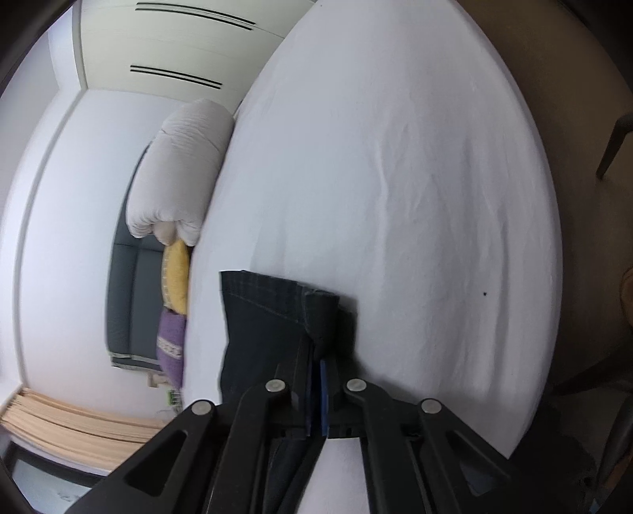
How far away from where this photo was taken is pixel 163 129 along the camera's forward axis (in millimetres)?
740

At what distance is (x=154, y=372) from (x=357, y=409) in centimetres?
211.2

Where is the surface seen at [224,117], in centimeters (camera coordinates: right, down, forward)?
(-40.0, -68.5, 85.1)

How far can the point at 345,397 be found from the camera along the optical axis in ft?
0.260

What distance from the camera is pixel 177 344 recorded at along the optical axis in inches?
41.04

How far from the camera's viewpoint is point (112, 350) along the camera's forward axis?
4.376ft

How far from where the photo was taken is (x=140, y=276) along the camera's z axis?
1500 mm

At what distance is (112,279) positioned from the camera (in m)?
1.372

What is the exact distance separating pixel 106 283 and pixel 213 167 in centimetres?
140.9

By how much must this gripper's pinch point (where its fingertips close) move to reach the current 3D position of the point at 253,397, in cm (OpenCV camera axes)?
(-2.2, 0.6, -5.6)

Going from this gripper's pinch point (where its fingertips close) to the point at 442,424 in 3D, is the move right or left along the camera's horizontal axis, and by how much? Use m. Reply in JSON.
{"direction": "right", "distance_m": 0.038}

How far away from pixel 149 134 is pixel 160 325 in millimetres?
1645

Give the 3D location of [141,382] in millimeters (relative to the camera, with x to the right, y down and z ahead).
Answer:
(-1472, 923, 1509)

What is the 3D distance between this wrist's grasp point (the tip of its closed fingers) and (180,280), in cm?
117.5

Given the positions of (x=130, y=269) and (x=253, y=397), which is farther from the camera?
(x=130, y=269)

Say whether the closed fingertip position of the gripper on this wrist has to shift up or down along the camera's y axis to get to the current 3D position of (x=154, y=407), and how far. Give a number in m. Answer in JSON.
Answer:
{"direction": "down", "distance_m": 1.132}

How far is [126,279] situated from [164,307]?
0.570 meters

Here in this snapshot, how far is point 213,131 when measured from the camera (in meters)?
0.803

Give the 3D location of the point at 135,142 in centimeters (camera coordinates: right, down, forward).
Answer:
(-154.9, -113.2, 143.1)

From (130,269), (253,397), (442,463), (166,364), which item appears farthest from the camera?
(130,269)

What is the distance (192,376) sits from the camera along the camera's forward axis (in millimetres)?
710

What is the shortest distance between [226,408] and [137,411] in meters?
2.355

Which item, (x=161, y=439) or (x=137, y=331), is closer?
(x=161, y=439)

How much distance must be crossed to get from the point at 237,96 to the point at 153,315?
2096mm

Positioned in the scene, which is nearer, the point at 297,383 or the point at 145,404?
the point at 297,383

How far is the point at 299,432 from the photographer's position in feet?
0.217

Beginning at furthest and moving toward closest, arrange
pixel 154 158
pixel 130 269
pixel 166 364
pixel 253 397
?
pixel 130 269 → pixel 166 364 → pixel 154 158 → pixel 253 397
